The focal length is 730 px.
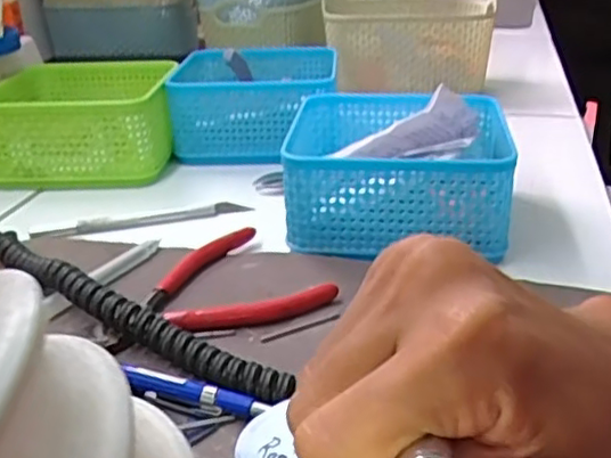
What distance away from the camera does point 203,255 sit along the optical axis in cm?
42.1

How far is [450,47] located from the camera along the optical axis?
68.4cm

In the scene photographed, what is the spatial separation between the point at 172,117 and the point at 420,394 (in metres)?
0.43

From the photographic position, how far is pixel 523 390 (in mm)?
163

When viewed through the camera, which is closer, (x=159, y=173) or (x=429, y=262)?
(x=429, y=262)

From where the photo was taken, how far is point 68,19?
2.622 ft

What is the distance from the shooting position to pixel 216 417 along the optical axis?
11.56 inches

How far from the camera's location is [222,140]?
1.824 ft

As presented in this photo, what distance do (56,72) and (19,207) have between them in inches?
5.52

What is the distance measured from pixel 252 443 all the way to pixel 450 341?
118mm

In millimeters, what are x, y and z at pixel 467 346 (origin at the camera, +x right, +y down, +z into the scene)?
(36, 26, 160)

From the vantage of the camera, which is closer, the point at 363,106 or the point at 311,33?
the point at 363,106

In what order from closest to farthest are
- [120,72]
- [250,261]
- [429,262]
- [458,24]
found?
[429,262], [250,261], [120,72], [458,24]

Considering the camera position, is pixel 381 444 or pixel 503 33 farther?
pixel 503 33

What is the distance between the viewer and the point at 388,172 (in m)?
0.39

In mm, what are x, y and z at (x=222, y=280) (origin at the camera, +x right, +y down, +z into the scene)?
(-45, 28, 401)

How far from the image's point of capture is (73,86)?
2.032 feet

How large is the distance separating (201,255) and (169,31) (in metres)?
0.47

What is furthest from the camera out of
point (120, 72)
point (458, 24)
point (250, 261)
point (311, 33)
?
point (311, 33)

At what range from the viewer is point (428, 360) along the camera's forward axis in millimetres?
162

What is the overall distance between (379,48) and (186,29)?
23.9 cm

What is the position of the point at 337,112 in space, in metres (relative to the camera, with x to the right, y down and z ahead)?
(0.023, -0.081, 0.505)

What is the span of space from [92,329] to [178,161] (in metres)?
0.24
